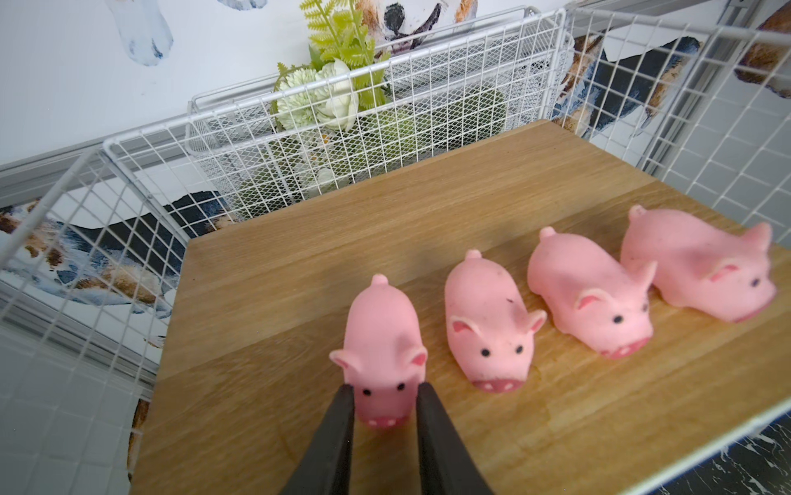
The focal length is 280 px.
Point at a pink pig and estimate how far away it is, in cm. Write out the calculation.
Location: (712, 274)
Edges: (693, 307), (705, 222)
Size in the image = √((705 - 693)² + (307 - 222)²) = 86 px
Real size ≈ 3.1 cm
Depth = focal length · real size / size in the image = 280 · 3.1 / 86 = 10.1 cm
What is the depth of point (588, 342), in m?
0.102
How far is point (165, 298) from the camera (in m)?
0.487
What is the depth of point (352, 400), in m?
0.086
